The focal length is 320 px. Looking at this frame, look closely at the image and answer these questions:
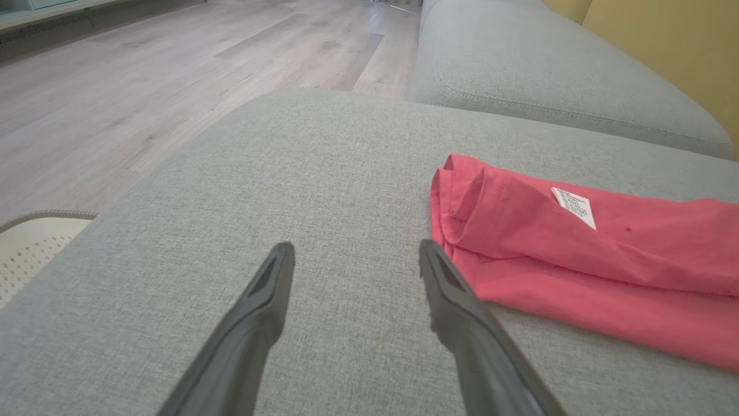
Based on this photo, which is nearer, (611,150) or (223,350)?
(223,350)

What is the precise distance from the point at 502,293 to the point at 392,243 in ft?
0.223

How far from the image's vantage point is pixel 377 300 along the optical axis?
0.169 m

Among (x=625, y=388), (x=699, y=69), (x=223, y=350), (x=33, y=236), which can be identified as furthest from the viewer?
(x=699, y=69)

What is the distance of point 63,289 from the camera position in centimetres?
16.6

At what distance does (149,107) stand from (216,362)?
1327mm

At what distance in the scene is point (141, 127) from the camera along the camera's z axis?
98.4 cm

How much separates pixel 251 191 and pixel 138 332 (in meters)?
0.116

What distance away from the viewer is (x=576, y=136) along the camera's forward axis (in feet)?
1.173

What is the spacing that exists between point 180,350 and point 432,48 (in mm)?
826

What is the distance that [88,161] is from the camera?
822 mm

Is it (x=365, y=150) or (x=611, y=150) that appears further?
(x=611, y=150)

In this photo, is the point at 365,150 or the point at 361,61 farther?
the point at 361,61

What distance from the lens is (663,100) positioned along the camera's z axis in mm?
570

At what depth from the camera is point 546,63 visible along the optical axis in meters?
0.624

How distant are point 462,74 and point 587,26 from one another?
1.089m

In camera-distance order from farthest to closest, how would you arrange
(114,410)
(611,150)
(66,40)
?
(66,40) → (611,150) → (114,410)

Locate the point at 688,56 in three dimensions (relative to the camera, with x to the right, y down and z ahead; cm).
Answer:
(74.5, -35.6, 74.5)

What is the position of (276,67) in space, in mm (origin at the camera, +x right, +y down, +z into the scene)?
(-442, -664, 1507)

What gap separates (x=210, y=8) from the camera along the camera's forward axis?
234.6cm

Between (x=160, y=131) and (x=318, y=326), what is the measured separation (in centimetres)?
108.5

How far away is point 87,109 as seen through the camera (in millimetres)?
1038

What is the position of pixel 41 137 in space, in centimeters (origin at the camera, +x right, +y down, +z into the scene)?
(-99.3, -21.6, 88.6)
